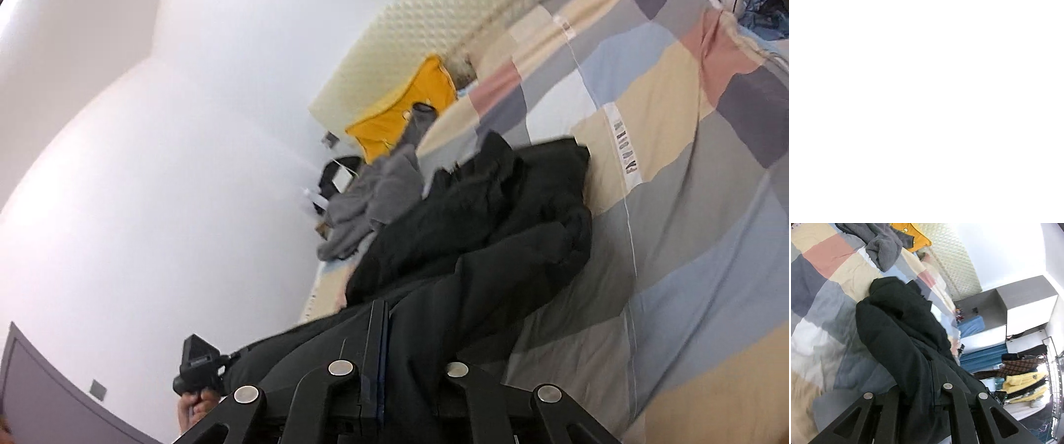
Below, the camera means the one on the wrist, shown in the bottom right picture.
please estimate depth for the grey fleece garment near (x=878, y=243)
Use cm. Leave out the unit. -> 38.8
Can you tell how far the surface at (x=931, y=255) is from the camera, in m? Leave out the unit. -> 1.078
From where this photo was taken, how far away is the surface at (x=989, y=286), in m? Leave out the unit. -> 1.480
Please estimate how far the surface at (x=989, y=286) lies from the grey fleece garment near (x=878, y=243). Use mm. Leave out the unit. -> 1642
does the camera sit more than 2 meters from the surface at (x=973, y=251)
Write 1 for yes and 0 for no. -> 0
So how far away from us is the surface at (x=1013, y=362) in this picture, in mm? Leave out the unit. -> 1028
